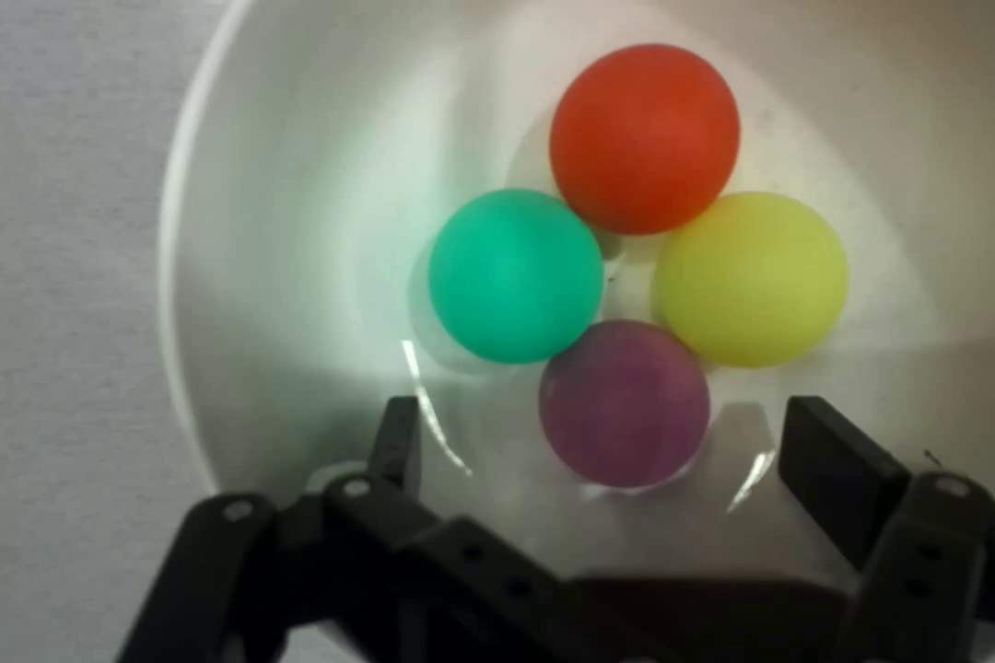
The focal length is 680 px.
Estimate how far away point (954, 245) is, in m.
0.148
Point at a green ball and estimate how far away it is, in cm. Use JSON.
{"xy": [514, 275], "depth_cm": 14.1}
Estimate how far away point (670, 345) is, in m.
0.159
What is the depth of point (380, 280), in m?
0.166
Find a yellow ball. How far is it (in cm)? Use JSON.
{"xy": [751, 280], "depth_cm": 14.4}
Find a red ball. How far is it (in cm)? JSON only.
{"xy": [644, 138], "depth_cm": 13.4}
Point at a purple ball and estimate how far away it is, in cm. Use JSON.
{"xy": [624, 405], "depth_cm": 15.4}
